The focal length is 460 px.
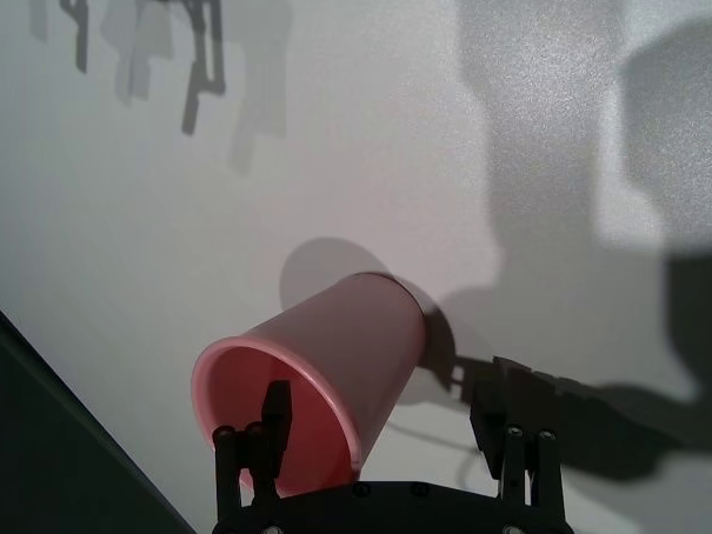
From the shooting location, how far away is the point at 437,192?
0.607 feet

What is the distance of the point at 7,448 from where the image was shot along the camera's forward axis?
77.7 centimetres

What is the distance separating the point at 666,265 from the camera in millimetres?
155

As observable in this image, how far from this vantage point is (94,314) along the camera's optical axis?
0.339m

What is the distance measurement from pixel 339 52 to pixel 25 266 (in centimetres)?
32.4

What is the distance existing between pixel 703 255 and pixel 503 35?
0.323 feet

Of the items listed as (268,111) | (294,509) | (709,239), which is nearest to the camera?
(294,509)

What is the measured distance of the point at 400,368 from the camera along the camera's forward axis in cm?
17.7

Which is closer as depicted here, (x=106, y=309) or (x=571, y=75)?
(x=571, y=75)

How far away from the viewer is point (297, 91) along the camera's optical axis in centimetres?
20.1

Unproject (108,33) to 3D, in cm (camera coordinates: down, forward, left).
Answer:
(-12.3, 24.2, 13.0)

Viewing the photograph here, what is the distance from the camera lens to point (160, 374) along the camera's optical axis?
323 millimetres

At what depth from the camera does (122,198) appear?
280 mm

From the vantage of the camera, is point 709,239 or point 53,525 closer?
point 709,239

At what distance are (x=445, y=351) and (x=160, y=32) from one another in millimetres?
206

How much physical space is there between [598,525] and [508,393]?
70mm

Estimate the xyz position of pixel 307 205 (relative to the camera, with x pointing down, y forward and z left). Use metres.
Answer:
(-0.029, 0.217, 0.023)

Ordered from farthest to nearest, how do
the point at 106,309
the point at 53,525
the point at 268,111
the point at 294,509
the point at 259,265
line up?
1. the point at 53,525
2. the point at 106,309
3. the point at 259,265
4. the point at 268,111
5. the point at 294,509

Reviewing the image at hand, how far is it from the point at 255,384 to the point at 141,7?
0.627 feet

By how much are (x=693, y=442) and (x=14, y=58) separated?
40.7cm

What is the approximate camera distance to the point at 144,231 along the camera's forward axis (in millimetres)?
280

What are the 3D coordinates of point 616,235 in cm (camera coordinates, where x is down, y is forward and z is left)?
(-1.1, 15.9, -9.0)

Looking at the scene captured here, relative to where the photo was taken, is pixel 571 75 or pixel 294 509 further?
pixel 571 75
